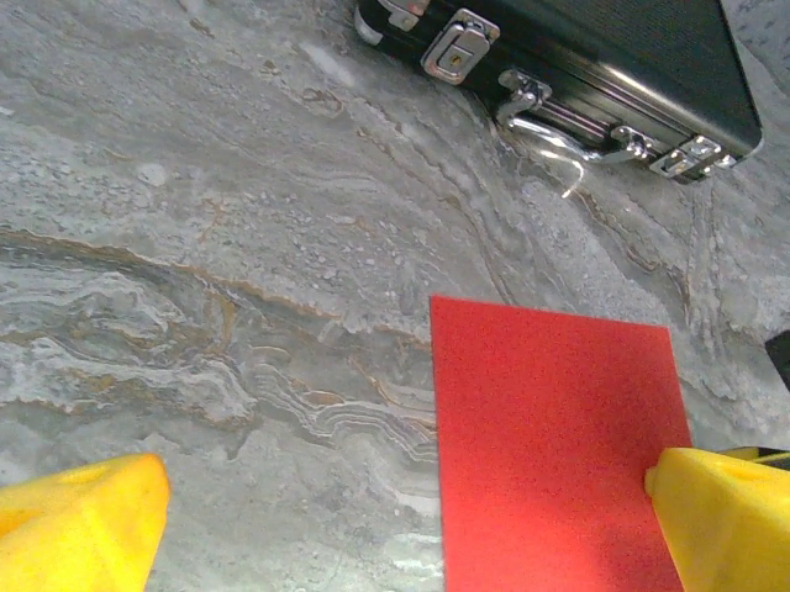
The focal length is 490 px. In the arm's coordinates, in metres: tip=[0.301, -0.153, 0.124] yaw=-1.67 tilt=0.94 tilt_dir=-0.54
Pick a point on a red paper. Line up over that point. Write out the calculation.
Red paper: pixel (561, 406)
Where the gripper would land: (262, 482)
Error right in the image ≈ 0.160 m
Error up in the image ≈ 0.040 m
Image right, in the arm's axes = (cos(yaw), sin(yaw)) = (cos(-1.67), sin(-1.67)) = (-0.099, -0.995)
Image up, in the arm's axes = (-sin(yaw), cos(yaw)) = (0.995, -0.099)
Move = error right × image right + error up × image up = 0.160 × (-0.099, -0.995) + 0.040 × (0.995, -0.099) = (0.024, -0.163) m
Target = tip + move = (0.301, -0.153) + (0.024, -0.163) = (0.325, -0.316) m
Length of the move = √(0.024² + (-0.163)²) = 0.165 m
Lined up to begin with (within 0.02 m)? 0.165 ≥ 0.02, so no
